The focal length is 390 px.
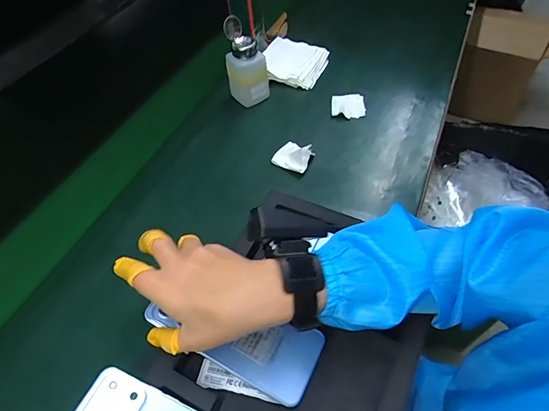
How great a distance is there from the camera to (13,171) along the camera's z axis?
3.698ft

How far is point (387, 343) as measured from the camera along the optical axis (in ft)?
1.195

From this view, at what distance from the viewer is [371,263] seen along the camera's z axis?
0.325 metres

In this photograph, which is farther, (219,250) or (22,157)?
(22,157)

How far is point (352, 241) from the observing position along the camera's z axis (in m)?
0.332

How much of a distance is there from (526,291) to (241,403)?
25.6 cm

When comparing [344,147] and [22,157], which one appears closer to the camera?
[344,147]

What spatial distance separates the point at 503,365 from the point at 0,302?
30.68 inches

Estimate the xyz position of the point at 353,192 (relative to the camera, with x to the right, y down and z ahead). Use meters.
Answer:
(0.108, -0.018, 0.531)

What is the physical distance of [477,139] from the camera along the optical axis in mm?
775

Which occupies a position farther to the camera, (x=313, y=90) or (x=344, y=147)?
(x=313, y=90)

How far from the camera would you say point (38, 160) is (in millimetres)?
1141

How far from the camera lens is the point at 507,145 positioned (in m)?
0.756

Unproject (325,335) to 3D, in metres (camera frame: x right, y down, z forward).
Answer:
(0.051, 0.128, 0.383)

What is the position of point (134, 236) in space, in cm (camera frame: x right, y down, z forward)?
(-17.7, 3.9, 49.9)

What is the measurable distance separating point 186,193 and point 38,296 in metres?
0.210

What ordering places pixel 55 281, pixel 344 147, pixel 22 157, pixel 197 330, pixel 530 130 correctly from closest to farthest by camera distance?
pixel 197 330 → pixel 55 281 → pixel 344 147 → pixel 530 130 → pixel 22 157

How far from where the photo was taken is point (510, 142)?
753 millimetres

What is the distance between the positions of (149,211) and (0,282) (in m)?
0.398

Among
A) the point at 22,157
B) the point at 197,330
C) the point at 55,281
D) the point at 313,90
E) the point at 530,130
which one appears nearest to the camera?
the point at 197,330

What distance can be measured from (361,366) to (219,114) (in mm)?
458

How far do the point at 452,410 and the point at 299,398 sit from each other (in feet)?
0.420

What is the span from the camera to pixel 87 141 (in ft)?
3.781
